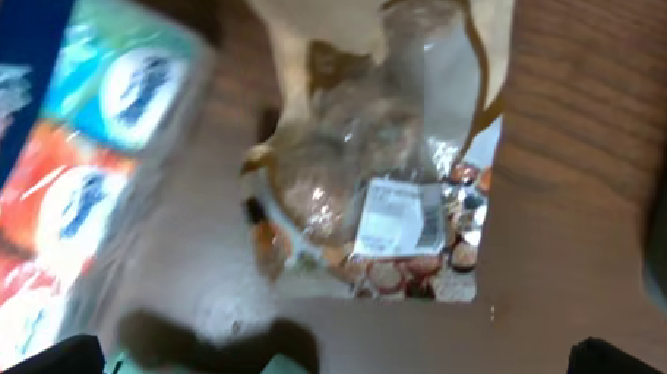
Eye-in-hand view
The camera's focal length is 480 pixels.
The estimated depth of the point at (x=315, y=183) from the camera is 21.6 cm.
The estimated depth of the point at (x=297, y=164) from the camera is 21.4 cm.
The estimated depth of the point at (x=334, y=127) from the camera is 21.7 cm.
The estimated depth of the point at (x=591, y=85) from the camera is 25.9 cm.
